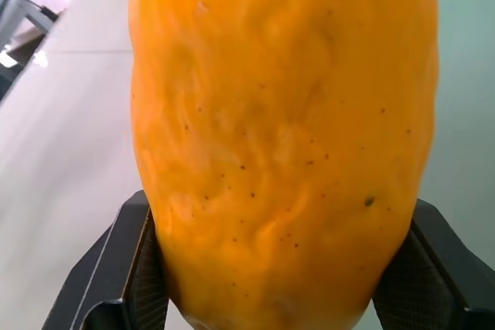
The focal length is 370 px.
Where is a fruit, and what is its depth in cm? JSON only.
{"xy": [281, 146], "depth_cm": 5.3}
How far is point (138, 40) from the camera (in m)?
0.059
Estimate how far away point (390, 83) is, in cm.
5.3
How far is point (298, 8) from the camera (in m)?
0.049
